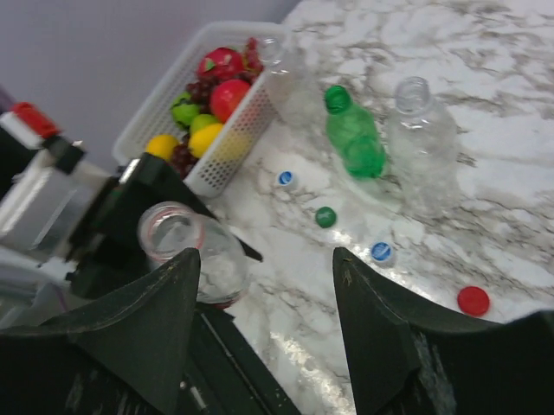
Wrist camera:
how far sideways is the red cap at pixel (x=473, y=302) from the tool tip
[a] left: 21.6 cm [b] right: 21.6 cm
b
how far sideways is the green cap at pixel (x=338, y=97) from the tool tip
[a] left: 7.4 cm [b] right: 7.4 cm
b
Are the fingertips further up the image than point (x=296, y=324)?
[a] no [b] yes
b
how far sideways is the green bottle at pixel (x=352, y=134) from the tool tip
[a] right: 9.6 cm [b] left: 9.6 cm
a
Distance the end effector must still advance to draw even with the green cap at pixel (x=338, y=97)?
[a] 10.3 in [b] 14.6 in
a
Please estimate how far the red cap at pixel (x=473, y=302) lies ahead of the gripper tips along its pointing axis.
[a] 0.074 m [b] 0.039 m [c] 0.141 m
a
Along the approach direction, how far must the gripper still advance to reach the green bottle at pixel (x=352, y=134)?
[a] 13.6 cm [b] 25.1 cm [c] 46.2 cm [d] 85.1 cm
b
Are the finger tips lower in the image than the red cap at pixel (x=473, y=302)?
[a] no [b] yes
a
